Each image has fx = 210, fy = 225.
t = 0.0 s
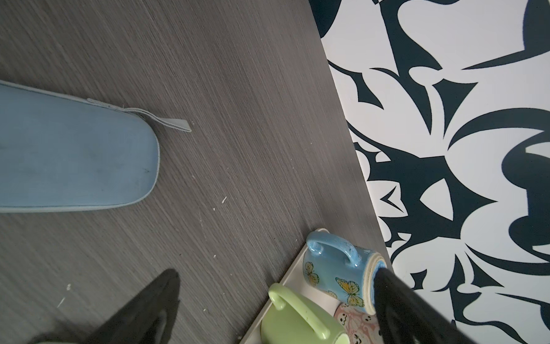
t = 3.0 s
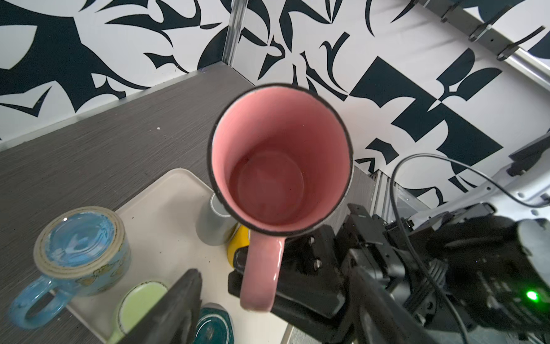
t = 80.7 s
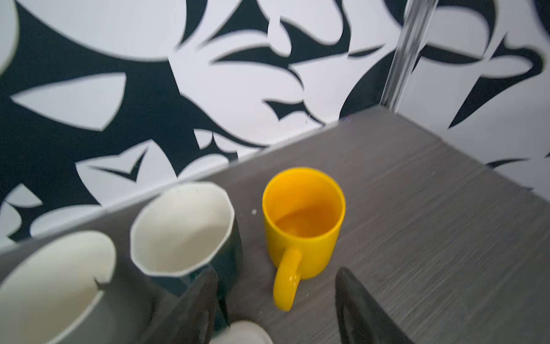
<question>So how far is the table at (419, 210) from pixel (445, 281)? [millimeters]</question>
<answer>~93 millimeters.</answer>
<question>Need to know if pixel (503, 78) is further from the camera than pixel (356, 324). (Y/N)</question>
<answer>Y.</answer>
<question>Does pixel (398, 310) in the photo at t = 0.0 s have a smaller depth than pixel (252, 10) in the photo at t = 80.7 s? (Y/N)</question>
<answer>Y.</answer>
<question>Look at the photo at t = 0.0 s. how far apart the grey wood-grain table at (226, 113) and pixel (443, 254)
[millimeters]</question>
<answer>~686 millimeters.</answer>
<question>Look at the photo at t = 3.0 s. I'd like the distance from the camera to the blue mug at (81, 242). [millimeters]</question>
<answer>~255 millimeters.</answer>
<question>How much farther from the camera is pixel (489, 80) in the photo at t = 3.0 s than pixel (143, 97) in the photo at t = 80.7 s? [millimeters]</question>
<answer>220 millimeters.</answer>
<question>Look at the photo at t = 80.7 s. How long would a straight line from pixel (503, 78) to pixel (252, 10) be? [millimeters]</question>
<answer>~437 millimeters.</answer>
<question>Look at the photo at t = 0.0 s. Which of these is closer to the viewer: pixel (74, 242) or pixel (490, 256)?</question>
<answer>Pixel (74, 242).</answer>
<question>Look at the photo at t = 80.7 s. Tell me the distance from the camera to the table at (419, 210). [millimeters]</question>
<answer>~310 millimeters.</answer>
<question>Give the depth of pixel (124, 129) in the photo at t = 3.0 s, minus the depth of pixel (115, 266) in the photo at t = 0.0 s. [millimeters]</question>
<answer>280 millimeters.</answer>
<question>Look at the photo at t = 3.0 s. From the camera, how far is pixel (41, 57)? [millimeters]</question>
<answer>~369 millimeters.</answer>
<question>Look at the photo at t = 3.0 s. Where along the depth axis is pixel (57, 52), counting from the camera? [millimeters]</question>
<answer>~383 millimeters.</answer>
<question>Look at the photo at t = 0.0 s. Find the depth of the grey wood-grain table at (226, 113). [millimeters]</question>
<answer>~291 millimeters.</answer>
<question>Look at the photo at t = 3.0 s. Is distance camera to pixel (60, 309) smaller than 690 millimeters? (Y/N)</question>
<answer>Y.</answer>
